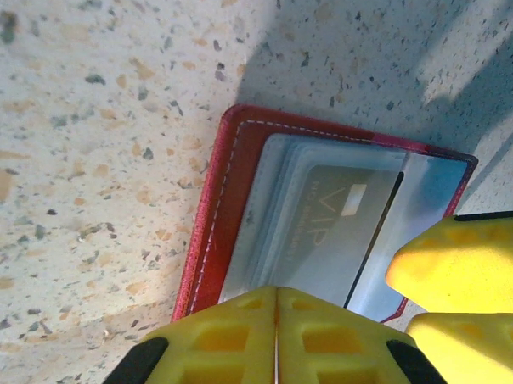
**Question:** In the approach direction, what's the distance between the fingertips and the dark VIP card at (340, 218)? In meters, please. Tell me briefly.
**Answer:** About 0.022 m, forward only.

**Question:** For the dark VIP card at (340, 218), give the up-or-down offset from the gripper's boresight in the wrist image. In meters, please. Tell me briefly.
**Answer:** 0.015 m up in the tool frame.

**Question:** Does the end effector need a leftward or rightward shift to align with the dark VIP card at (340, 218)? Tell me briefly.
**Answer:** Right, no doubt.

